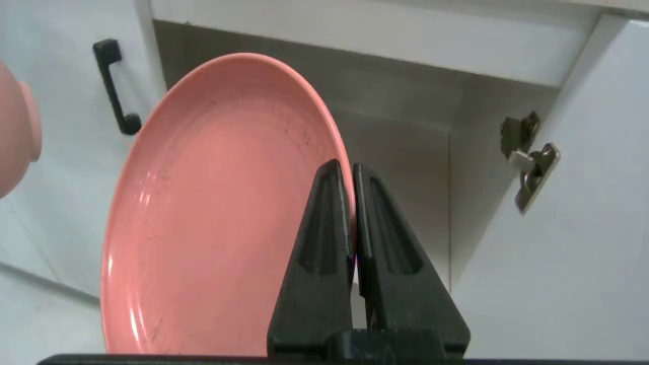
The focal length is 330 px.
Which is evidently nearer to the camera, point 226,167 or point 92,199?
point 226,167

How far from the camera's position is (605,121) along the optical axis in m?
0.211

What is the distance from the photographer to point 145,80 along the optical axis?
33.4 centimetres

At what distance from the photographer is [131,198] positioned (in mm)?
199

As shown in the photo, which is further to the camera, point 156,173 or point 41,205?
point 41,205

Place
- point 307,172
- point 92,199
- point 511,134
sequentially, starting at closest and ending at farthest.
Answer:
point 307,172, point 511,134, point 92,199

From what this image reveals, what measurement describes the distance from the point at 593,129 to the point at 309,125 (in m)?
0.203

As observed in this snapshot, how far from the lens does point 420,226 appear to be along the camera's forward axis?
57.9 cm

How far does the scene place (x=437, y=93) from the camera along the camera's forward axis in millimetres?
771

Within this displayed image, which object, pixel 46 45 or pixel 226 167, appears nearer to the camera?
pixel 226 167

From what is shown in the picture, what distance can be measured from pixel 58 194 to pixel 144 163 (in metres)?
0.400

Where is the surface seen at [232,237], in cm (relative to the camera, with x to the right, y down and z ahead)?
(-4.7, 2.7, 17.0)

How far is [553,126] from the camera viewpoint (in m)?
0.260

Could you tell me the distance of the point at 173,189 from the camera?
0.640 feet

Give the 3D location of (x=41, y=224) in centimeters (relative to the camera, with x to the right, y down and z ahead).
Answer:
(-46.5, 6.5, 54.4)

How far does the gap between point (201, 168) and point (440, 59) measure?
0.648 feet

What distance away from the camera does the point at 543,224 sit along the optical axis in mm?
264

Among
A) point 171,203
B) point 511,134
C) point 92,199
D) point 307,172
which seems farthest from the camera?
point 92,199

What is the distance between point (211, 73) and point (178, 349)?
14.0cm

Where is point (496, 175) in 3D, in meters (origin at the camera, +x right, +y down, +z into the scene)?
(0.191, -0.010, 0.368)

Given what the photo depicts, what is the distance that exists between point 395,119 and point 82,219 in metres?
0.672

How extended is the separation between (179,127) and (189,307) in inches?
3.91

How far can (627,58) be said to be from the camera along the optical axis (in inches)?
7.82
